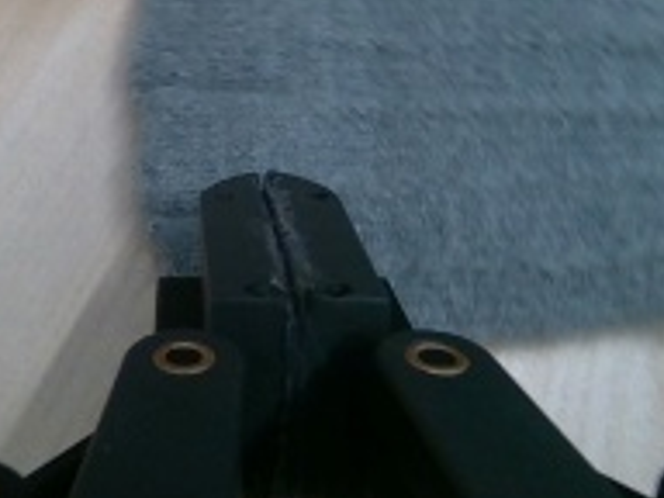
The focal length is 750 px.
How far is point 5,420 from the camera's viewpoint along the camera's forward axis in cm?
10.4

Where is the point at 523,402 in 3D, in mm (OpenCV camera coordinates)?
(16, 13, 68)

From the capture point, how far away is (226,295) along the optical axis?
77 mm

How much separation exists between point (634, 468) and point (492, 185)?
5.0 cm

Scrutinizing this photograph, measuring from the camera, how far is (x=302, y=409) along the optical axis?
78 mm

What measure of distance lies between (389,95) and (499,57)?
1.9cm

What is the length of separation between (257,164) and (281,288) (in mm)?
33

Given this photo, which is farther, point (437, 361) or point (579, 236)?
point (579, 236)

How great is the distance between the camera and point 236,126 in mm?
109

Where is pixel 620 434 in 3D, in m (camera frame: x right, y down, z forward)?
(0.043, 0.028, 0.127)

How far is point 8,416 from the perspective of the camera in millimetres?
105

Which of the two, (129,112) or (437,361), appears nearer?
(437,361)

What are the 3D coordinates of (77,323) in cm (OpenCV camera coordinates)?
(-3.9, 1.1, 11.1)

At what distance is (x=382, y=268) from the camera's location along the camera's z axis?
0.336 feet

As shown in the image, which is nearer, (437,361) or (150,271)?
(437,361)

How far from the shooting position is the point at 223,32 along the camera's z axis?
117 millimetres

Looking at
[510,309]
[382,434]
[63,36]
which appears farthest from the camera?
[63,36]

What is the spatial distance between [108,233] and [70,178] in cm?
1.2

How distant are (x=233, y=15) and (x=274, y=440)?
0.071 metres

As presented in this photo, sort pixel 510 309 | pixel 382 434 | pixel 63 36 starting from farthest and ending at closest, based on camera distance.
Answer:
1. pixel 63 36
2. pixel 510 309
3. pixel 382 434

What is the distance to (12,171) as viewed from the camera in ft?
0.382

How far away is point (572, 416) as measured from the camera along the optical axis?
126 mm

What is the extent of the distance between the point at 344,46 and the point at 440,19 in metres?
0.017
